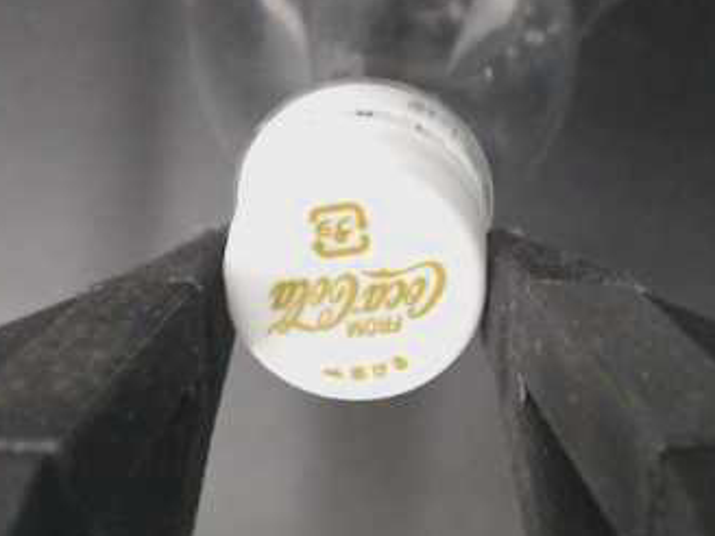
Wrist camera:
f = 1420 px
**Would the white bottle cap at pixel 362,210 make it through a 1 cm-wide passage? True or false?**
false

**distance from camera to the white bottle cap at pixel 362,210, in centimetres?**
16.9

